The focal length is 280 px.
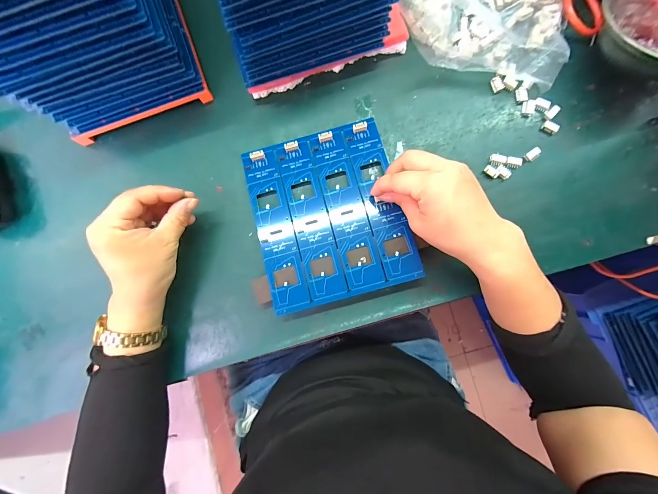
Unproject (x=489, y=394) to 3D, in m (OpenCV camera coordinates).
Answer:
(0.601, 0.552, 1.060)

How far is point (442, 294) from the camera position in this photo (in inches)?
12.27

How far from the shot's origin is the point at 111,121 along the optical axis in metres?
0.330

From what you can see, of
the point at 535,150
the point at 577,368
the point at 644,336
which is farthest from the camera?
the point at 644,336

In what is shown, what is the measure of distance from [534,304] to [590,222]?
0.144 m

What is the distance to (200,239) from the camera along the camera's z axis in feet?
1.069

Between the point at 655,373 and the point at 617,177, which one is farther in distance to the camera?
the point at 655,373

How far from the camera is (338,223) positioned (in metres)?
0.308

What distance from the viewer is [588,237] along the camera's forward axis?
12.16 inches

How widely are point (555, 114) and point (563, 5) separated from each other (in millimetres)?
125

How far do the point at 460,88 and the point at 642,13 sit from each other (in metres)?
0.217

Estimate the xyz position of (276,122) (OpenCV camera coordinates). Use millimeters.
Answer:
(-63, -149, 339)

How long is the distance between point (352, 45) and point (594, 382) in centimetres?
43.0

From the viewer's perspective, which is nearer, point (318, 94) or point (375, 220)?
point (375, 220)

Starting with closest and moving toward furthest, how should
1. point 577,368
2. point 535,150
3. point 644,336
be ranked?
point 577,368
point 535,150
point 644,336

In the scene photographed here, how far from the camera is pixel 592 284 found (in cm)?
59.0

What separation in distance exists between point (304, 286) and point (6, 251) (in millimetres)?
364

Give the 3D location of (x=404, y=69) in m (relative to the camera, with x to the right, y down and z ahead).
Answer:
(0.089, -0.210, 0.334)

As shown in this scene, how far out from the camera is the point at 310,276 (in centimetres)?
30.0

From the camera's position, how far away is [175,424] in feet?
2.907

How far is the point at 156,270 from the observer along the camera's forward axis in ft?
0.855

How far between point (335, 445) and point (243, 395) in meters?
0.267
